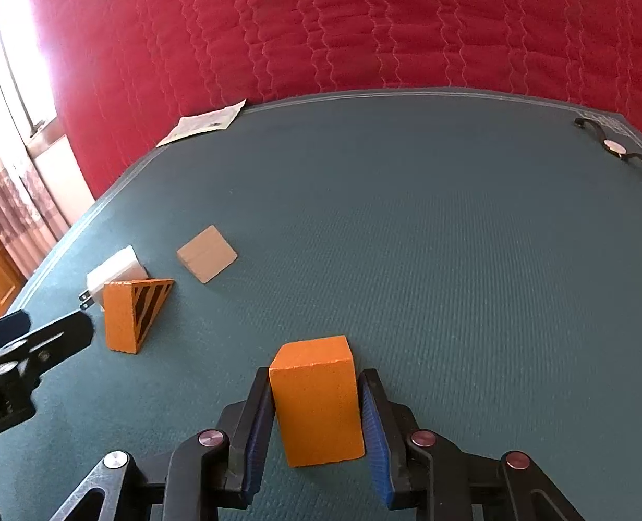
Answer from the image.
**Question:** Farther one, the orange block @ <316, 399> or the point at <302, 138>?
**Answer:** The point at <302, 138>

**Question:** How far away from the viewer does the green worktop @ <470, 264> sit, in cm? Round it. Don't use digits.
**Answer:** Sixteen centimetres

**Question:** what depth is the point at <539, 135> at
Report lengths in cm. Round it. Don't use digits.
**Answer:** Twenty-seven centimetres

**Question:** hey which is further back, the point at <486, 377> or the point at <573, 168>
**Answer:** The point at <573, 168>

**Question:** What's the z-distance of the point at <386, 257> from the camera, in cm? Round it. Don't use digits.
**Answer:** Eighteen centimetres

